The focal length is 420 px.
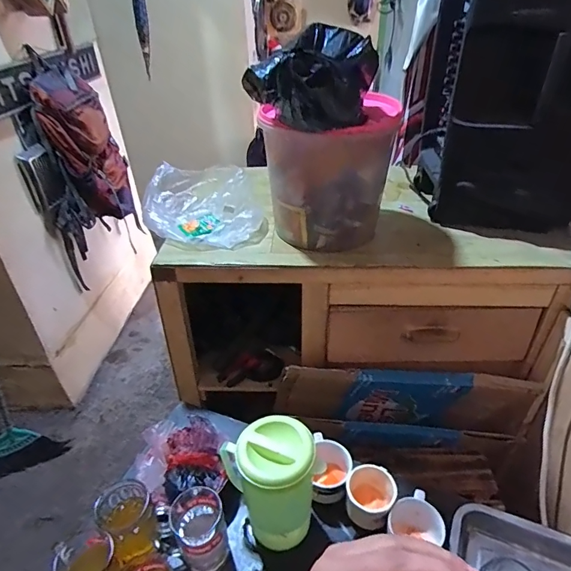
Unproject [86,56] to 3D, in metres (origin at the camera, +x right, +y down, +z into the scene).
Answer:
(-1.048, -1.203, 2.228)

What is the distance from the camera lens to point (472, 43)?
72.0 centimetres

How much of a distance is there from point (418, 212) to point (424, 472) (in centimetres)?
57.1

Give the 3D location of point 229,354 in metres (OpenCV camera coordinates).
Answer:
(-0.139, 0.171, 1.054)

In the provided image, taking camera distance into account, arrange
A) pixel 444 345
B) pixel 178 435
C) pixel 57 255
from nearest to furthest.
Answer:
1. pixel 178 435
2. pixel 444 345
3. pixel 57 255

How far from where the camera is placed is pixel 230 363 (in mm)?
1051

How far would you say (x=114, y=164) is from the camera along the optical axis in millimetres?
1979

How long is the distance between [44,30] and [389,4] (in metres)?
1.60

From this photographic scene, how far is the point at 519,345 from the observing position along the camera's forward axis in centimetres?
87.6

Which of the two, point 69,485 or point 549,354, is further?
point 69,485

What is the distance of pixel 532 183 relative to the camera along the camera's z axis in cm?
82.0

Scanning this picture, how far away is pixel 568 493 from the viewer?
0.80 metres

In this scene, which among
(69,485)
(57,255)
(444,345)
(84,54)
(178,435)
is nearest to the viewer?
(178,435)

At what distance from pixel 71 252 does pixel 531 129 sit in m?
1.84

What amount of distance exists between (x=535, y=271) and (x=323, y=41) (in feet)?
1.81

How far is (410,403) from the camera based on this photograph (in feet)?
3.13

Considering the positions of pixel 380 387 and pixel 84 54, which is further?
pixel 84 54

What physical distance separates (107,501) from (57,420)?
4.743ft

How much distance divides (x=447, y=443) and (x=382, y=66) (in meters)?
1.39

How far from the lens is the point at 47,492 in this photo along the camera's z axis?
5.311 ft

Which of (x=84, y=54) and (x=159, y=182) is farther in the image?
(x=84, y=54)

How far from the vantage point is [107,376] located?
206.3 centimetres

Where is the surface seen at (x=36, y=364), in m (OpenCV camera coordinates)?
(-1.076, 0.344, 1.835)
